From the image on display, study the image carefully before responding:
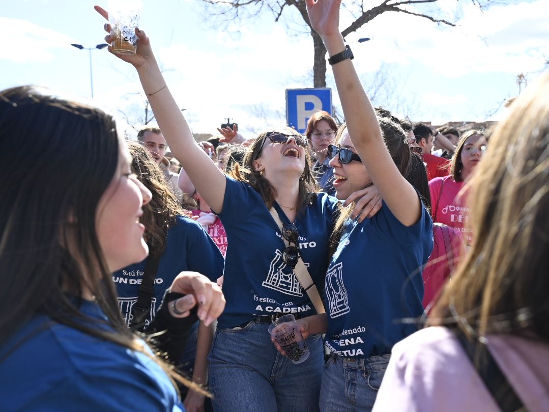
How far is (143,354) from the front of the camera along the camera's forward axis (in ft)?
4.14

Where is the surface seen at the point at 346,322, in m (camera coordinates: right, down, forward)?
(0.35, 0.56, 2.51)

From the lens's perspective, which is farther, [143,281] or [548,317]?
[143,281]

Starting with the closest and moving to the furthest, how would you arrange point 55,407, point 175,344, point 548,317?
point 548,317
point 55,407
point 175,344

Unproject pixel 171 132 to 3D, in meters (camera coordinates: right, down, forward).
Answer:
(-0.54, -0.38, 2.84)

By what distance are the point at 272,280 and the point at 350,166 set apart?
75 cm

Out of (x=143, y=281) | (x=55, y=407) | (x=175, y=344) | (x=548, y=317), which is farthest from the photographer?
(x=143, y=281)

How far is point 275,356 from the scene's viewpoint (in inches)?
113

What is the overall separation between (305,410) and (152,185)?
4.94ft

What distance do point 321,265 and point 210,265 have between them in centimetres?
66

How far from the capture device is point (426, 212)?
252 centimetres

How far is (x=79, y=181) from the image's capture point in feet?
4.22

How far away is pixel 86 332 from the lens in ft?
3.90

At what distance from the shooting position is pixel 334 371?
2.59 m

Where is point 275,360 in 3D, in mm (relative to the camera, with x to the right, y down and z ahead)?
(4, 840, 2870)

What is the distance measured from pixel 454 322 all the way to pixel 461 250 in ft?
6.13

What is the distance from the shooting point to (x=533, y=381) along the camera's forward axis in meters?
0.86

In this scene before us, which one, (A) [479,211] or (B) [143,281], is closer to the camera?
(A) [479,211]

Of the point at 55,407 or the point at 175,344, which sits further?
the point at 175,344

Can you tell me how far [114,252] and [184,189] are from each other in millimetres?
4399

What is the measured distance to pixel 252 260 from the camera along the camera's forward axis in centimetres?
294

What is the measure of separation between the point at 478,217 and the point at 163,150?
5.32 metres

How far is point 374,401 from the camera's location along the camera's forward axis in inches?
97.0
